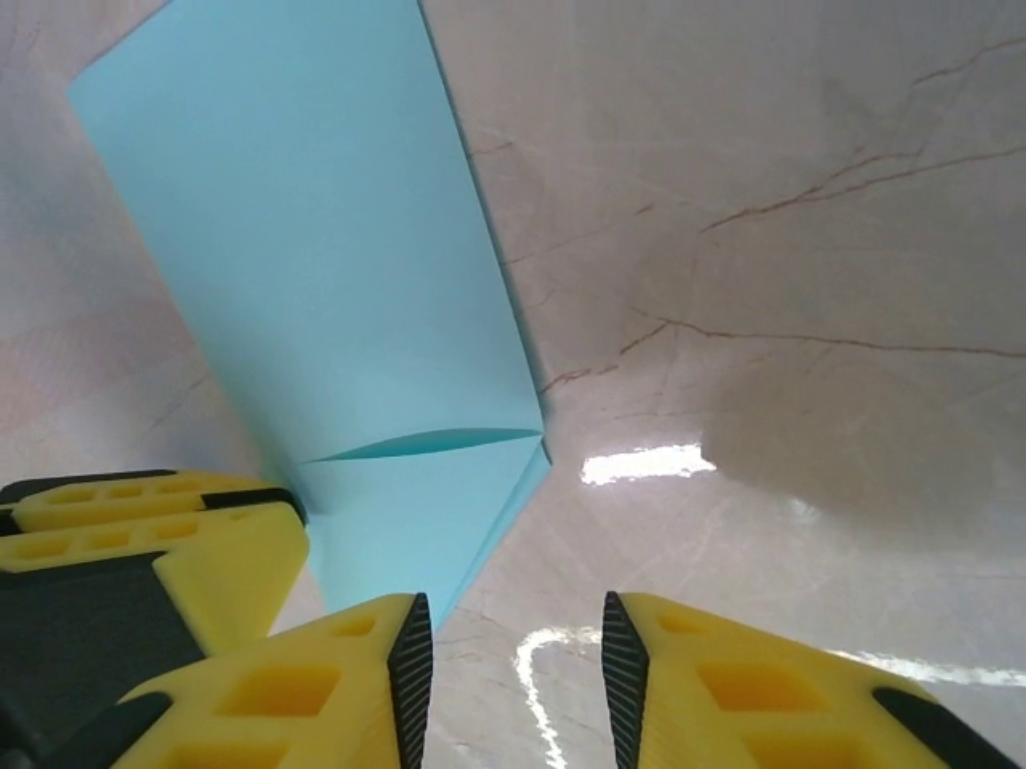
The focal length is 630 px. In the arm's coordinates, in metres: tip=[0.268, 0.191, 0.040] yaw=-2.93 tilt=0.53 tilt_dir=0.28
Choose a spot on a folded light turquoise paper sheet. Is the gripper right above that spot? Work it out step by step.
Folded light turquoise paper sheet: at (345, 305)
Going straight down, the gripper lands at: (605, 498)
Gap right in the image ≈ -0.059 m
Gap up in the image ≈ 0.028 m
Image right, in the arm's axes = (cos(yaw), sin(yaw)) = (cos(-2.93), sin(-2.93)) = (-0.978, -0.210)
Image up, in the arm's axes = (-sin(yaw), cos(yaw)) = (0.210, -0.978)
Move = gap right × image right + gap up × image up = -0.059 × (-0.978, -0.210) + 0.028 × (0.210, -0.978) = (0.064, -0.015) m
Target = tip + move = (0.268, 0.191) + (0.064, -0.015) = (0.332, 0.176) m
Length of the move = √(0.064² + (-0.015)²) = 0.066 m
Lined up (within 0.02 m)? 0.066 ≥ 0.02, so no
